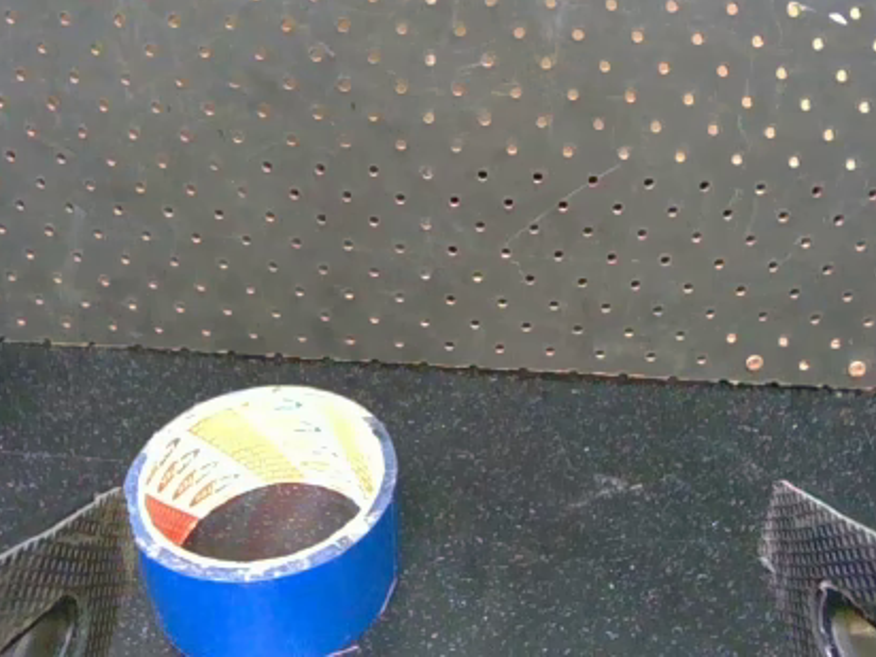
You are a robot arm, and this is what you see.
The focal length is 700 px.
Aligning the claw with the blue tape roll in the gripper's own frame takes 4.8cm to the left and 11.3cm down.
Seen from the camera, the blue tape roll lies at a depth of 21.1cm.
